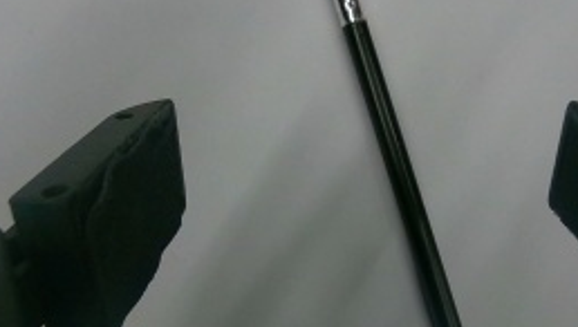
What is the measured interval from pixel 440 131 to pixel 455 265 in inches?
1.60

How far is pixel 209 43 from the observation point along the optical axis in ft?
0.46

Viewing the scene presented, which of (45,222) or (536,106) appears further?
(536,106)

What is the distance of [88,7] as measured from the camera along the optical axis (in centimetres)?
13.9

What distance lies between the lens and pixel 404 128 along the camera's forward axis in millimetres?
143

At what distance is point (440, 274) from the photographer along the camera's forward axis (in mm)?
138

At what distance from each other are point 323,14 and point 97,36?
2.52 inches

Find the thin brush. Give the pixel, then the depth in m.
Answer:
(395,157), 0.139 m

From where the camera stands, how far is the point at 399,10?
0.14 meters

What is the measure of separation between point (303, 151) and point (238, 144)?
1.9 cm

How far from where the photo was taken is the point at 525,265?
0.469ft

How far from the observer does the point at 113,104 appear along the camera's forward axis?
13.8 centimetres

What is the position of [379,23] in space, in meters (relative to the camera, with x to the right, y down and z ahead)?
(0.028, -0.042, 0.143)

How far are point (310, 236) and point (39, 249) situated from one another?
8.3 cm

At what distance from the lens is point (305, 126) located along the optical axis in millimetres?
141

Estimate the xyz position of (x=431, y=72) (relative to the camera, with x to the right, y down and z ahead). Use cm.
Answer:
(4.4, -2.8, 14.4)

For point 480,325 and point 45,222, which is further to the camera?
point 480,325
